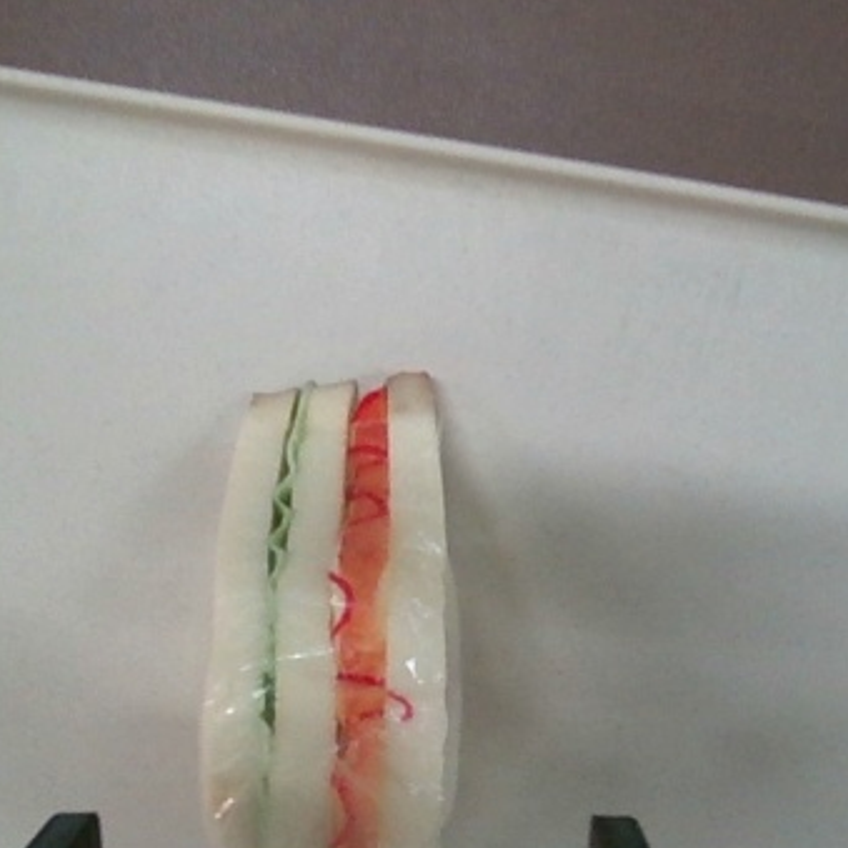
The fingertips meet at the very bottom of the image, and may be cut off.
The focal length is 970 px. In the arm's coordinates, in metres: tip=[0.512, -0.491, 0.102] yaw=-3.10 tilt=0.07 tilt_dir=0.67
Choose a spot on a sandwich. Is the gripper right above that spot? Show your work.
Sandwich: pixel (331, 719)
Spot straight below the gripper: (367, 778)
Offset right in the picture ≈ -0.007 m
Offset up in the picture ≈ 0.011 m
Picture right, in the arm's axes = (cos(yaw), sin(yaw)) = (cos(-3.10), sin(-3.10)) = (-0.999, -0.042)
Picture up, in the arm's axes = (-sin(yaw), cos(yaw)) = (0.042, -0.999)
Move = offset right × picture right + offset up × picture up = -0.007 × (-0.999, -0.042) + 0.011 × (0.042, -0.999) = (0.007, -0.011) m
Target = tip + move = (0.512, -0.491) + (0.007, -0.011) = (0.519, -0.502) m
Distance to move = √(0.007² + (-0.011)²) = 0.013 m
Lined up (within 0.02 m)? 0.013 < 0.02, so yes
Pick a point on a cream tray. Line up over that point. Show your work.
Cream tray: pixel (744, 544)
Spot straight below the gripper: (367, 778)
Offset right in the picture ≈ 0.090 m
Offset up in the picture ≈ 0.029 m
Picture right, in the arm's axes = (cos(yaw), sin(yaw)) = (cos(-3.10), sin(-3.10)) = (-0.999, -0.042)
Picture up, in the arm's axes = (-sin(yaw), cos(yaw)) = (0.042, -0.999)
Move = offset right × picture right + offset up × picture up = 0.090 × (-0.999, -0.042) + 0.029 × (0.042, -0.999) = (-0.089, -0.033) m
Target = tip + move = (0.512, -0.491) + (-0.089, -0.033) = (0.423, -0.524) m
Distance to move = √((-0.089)² + (-0.033)²) = 0.095 m
Lined up already (within 0.02 m)? 0.095 ≥ 0.02, so no
